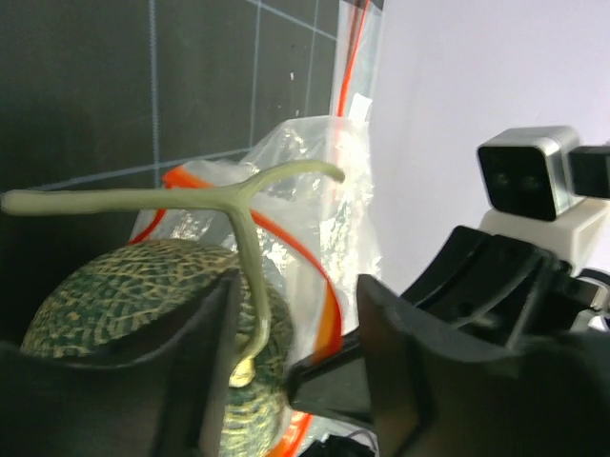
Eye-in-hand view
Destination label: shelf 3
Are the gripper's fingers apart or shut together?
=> The gripper is open, with a gap between its two dark fingers.
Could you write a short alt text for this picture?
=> A robot's wrist camera looks at a mottled green melon with a forked stem beside a clear plastic bag with orange-red edging.
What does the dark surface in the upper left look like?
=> It is a dark surface marked with a grid of thin, pale lines.
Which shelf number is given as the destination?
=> Shelf 3
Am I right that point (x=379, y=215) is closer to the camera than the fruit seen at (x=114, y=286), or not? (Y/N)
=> N
